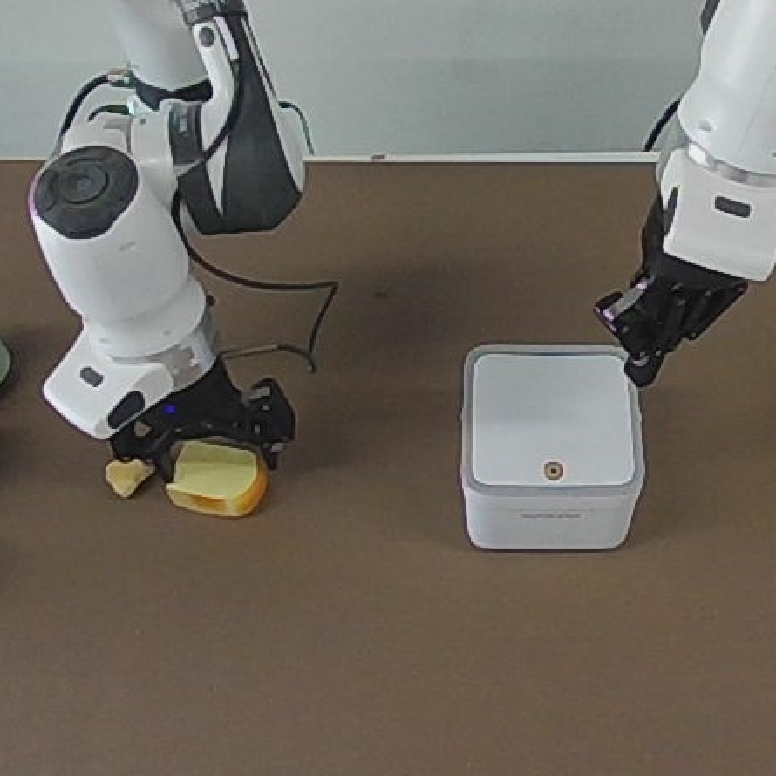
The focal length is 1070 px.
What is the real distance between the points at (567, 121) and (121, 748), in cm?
148.0
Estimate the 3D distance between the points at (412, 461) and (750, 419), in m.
0.330
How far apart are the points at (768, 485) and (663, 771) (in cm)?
28.6
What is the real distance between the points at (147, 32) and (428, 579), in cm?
70.4
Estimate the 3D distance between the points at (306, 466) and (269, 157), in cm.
33.3
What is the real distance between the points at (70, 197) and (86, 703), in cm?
42.6
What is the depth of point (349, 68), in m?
1.913
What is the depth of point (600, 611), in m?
0.923
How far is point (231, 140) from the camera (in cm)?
76.5
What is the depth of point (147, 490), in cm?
97.7
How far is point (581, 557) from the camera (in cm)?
94.8
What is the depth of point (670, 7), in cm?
184.1
